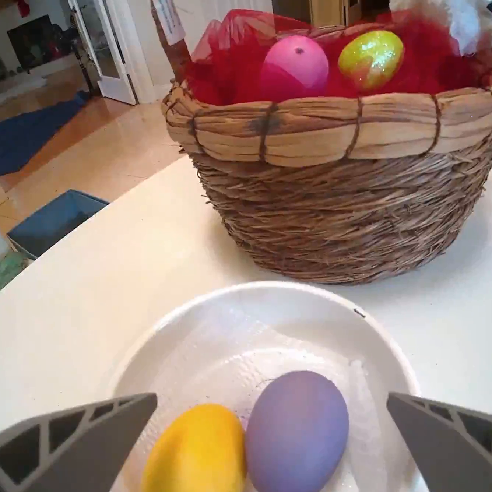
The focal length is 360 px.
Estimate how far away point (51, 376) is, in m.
0.234
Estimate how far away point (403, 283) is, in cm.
24.9
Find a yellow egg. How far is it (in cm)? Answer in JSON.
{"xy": [192, 470], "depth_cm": 13.1}
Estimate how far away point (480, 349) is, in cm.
20.7
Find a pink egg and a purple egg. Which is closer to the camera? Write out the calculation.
Pink egg: pixel (291, 66), depth ~ 18.9 cm
Purple egg: pixel (297, 445), depth ~ 13.1 cm
Depths: 13.1 < 18.9
Closer to the camera: purple egg
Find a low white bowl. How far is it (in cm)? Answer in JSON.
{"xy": [260, 289], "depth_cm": 18.7}
